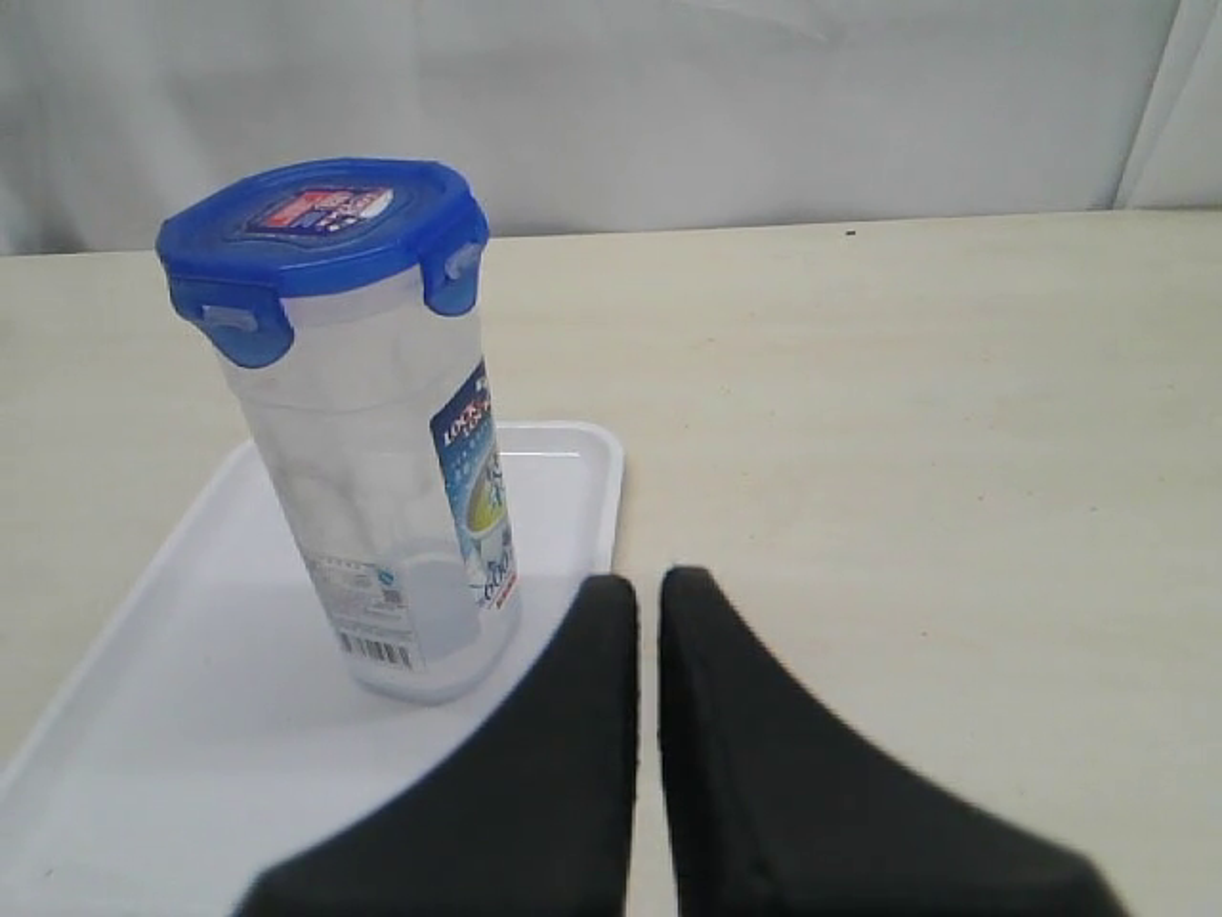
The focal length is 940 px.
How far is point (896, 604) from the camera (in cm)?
36.6
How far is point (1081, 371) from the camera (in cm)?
48.6
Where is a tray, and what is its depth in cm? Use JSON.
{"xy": [210, 744], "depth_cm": 34.1}
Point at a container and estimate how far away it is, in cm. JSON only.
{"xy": [329, 276], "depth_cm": 23.8}
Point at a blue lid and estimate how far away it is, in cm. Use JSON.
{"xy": [325, 228], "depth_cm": 25.8}
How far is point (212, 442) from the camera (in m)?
0.50
